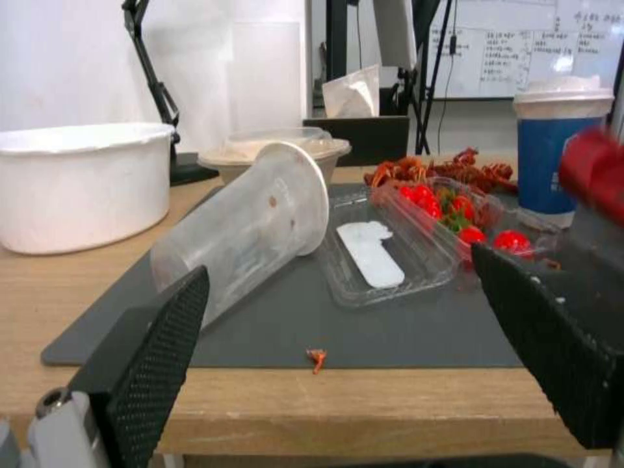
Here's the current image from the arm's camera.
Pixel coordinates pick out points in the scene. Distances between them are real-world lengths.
Find the distance between the spot at pixel 294,387 and the spot at pixel 448,410. 84 millimetres
how far away is the spot at pixel 294,387 from the camera in this shot 184 millimetres
how far between the spot at pixel 565,331 and the spot at pixel 262,411 140 millimetres
Depth reading at the spot at pixel 262,411? 171 millimetres
